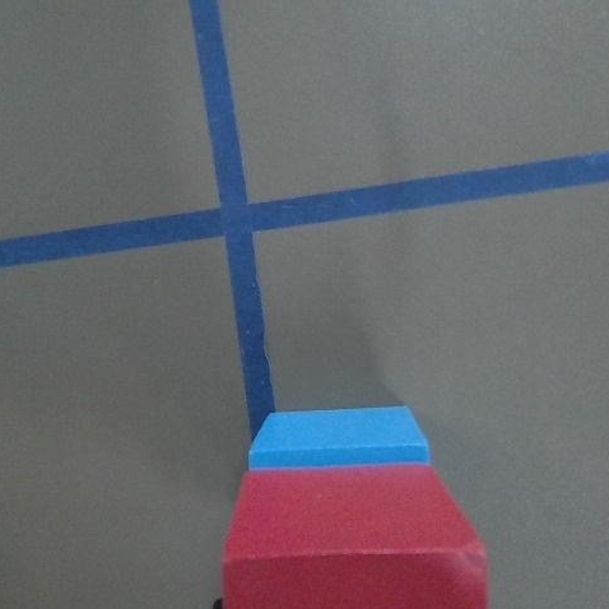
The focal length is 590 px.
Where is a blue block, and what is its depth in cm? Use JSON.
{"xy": [335, 438], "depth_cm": 17.4}
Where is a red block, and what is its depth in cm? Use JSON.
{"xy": [352, 528], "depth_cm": 13.6}
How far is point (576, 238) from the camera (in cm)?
20.5
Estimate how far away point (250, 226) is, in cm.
21.2
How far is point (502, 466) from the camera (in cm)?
21.1
